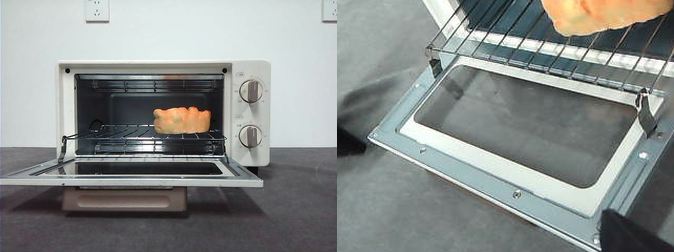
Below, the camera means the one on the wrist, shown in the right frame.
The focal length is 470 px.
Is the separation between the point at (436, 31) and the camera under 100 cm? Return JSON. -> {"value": true}
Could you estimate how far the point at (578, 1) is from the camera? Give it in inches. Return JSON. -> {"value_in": 15.5}
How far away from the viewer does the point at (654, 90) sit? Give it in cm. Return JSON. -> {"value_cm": 42.4}
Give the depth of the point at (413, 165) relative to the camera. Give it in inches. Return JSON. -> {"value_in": 20.3}
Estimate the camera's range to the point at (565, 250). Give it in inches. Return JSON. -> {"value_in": 15.6}
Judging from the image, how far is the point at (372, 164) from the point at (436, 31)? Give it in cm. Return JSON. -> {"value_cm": 22.4}
